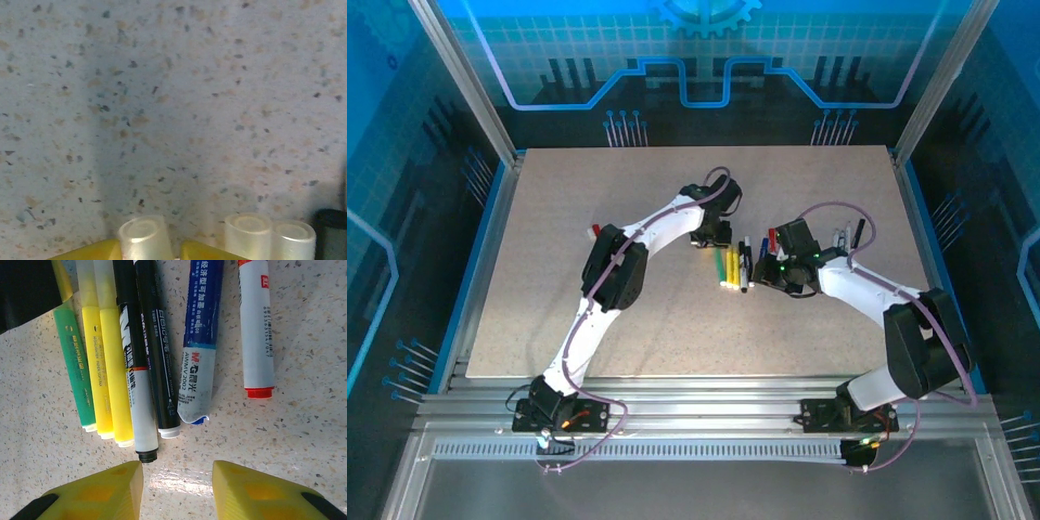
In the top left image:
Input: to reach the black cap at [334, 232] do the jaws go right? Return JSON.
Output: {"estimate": true}
